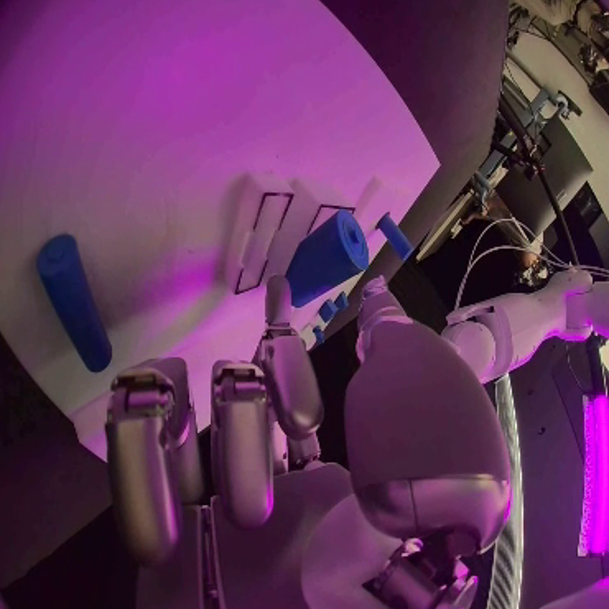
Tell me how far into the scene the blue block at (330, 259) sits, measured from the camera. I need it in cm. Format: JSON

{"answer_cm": 12.3}

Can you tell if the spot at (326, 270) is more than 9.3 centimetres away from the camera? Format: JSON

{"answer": true}

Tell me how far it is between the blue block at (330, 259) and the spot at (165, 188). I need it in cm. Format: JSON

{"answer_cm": 8.5}

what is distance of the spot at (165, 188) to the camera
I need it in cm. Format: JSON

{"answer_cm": 7.0}

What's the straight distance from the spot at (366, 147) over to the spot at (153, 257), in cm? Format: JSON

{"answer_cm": 13.2}

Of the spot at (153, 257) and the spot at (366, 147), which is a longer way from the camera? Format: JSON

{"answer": "spot at (366, 147)"}

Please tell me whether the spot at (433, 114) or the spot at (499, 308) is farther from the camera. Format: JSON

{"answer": "spot at (499, 308)"}

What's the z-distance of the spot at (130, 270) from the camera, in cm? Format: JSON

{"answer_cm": 7.7}

